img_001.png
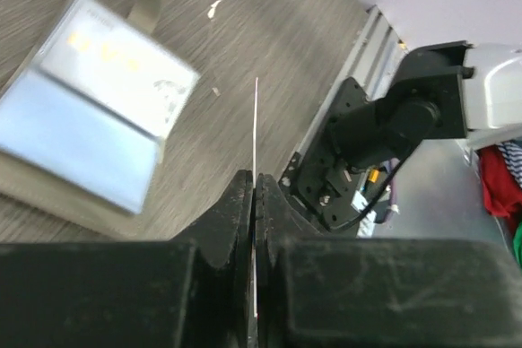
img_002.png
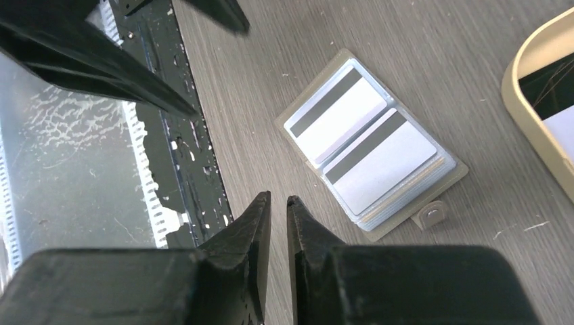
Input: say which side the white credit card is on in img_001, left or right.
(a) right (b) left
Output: (b) left
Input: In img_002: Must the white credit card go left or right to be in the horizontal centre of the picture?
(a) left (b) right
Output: (a) left
